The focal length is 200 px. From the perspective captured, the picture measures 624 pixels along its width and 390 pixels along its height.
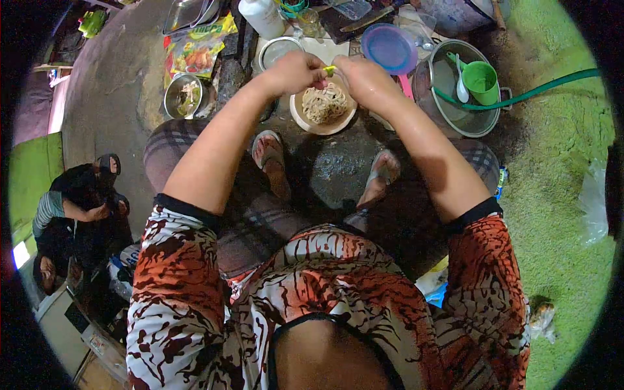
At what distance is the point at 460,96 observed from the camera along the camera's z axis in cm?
49.9

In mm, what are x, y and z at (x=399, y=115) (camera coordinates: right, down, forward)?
(121, -109, 258)

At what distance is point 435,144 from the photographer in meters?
0.246

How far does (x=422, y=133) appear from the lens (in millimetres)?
250

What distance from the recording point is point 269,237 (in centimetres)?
36.8

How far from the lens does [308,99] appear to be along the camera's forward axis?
66.4 centimetres

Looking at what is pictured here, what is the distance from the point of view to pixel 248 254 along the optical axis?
347 mm

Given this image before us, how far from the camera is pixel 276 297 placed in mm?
197

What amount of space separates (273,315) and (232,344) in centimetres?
5.5

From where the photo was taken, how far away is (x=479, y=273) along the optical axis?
166 millimetres

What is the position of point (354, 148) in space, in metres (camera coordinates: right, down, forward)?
(0.132, -0.145, 0.678)

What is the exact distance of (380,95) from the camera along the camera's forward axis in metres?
0.262

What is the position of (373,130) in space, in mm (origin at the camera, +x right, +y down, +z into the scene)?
(214, -224, 703)
